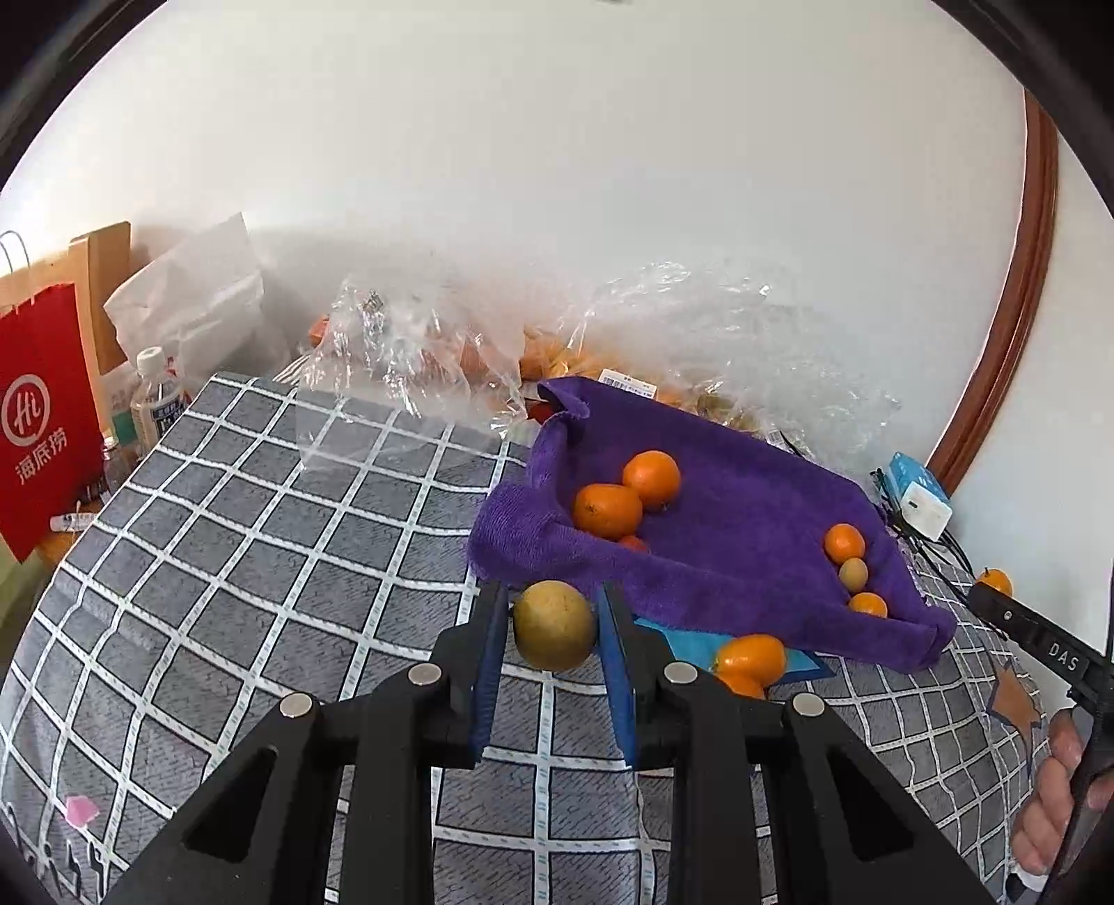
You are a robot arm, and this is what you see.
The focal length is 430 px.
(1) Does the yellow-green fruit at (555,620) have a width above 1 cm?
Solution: yes
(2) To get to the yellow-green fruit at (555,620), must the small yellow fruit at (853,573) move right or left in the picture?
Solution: left
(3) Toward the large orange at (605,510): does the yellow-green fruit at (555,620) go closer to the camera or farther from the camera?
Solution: farther
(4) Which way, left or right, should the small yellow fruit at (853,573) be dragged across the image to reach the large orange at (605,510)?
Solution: left
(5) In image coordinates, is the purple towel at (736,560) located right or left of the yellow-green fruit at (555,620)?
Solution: right
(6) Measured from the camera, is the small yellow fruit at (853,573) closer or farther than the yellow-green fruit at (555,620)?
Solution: farther
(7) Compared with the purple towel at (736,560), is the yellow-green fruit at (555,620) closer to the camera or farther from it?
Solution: closer
